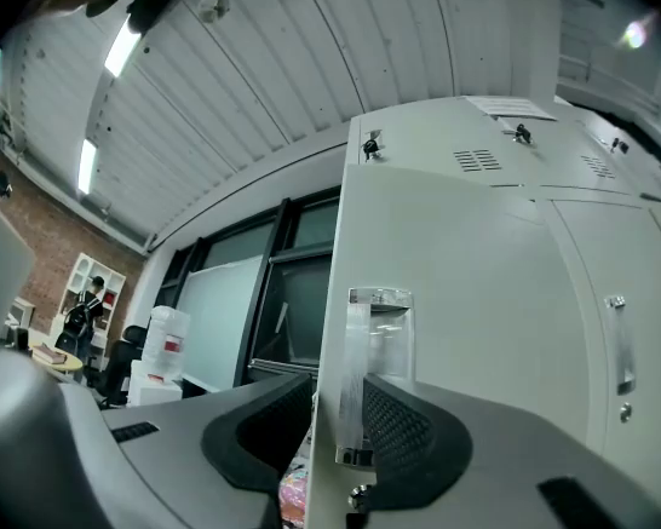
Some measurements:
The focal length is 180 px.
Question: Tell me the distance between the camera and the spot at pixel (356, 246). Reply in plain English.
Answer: 22.0 centimeters, roughly.

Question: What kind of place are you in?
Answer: You are indoors in what looks like an office or workspace, with a brick wall at the far end.

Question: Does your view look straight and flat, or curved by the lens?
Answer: Curved, like a fisheye view.

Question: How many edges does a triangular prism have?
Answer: Nine edges.

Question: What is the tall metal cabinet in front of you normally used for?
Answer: It is normally used for storing things, often under lock and key.

